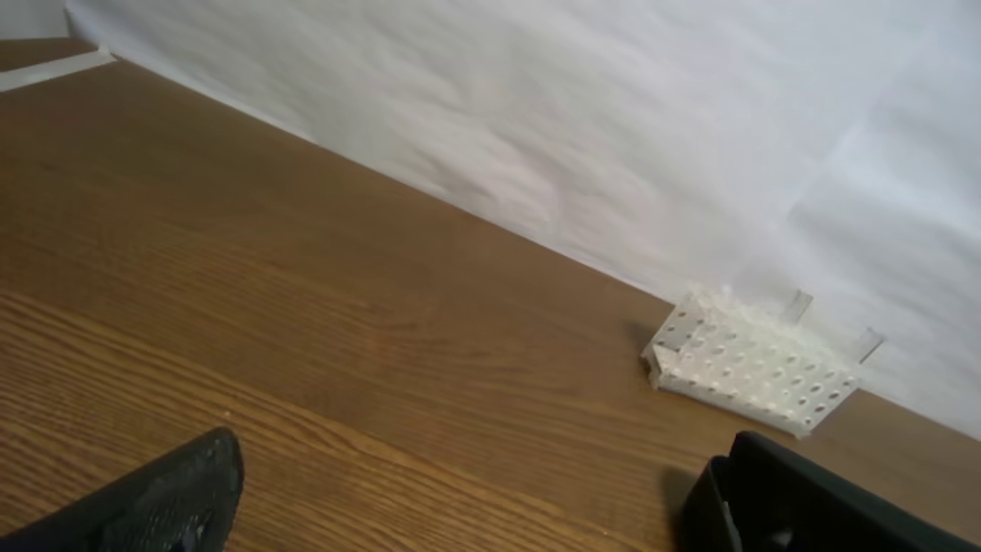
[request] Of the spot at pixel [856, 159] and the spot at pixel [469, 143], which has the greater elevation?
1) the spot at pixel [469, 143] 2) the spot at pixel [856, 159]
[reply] 2
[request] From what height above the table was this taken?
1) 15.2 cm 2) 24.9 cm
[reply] 2
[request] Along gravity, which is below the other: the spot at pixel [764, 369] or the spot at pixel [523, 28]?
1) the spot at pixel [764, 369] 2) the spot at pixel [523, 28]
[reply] 1
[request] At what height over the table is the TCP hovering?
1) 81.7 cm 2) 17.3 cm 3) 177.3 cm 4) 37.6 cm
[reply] 2
